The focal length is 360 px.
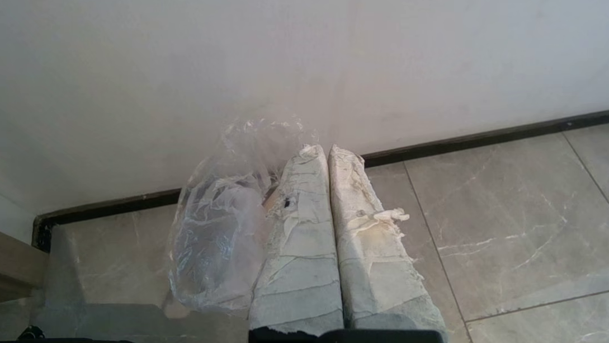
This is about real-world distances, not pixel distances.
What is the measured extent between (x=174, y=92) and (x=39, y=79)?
17.0 centimetres

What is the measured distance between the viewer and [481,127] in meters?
0.821

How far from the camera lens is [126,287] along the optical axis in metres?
0.683

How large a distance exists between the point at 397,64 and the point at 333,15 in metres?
0.155

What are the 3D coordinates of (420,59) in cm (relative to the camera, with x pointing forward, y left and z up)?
(59.1, -18.7, 18.0)

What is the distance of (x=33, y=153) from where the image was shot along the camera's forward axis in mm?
581

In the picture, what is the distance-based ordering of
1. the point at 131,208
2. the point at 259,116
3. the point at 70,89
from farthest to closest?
the point at 131,208, the point at 259,116, the point at 70,89

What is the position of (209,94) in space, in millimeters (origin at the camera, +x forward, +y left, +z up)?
(557, 146, 118)

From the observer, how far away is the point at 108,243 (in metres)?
0.729

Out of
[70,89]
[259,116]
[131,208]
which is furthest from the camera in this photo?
[131,208]

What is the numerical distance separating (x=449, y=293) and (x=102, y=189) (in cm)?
70.4

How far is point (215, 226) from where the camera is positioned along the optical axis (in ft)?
1.629

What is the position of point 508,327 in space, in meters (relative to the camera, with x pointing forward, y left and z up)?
(0.645, -0.364, -0.278)

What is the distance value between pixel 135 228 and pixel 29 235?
0.670 feet

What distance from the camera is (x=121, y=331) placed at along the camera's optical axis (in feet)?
2.116

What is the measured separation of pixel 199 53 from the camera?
0.489 meters

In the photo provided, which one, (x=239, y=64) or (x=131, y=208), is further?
(x=131, y=208)

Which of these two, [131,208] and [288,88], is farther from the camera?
[131,208]

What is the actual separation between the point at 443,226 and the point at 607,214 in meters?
0.343

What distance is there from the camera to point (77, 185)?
684 mm

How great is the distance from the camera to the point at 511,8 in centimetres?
54.3

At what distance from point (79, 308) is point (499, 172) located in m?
0.904
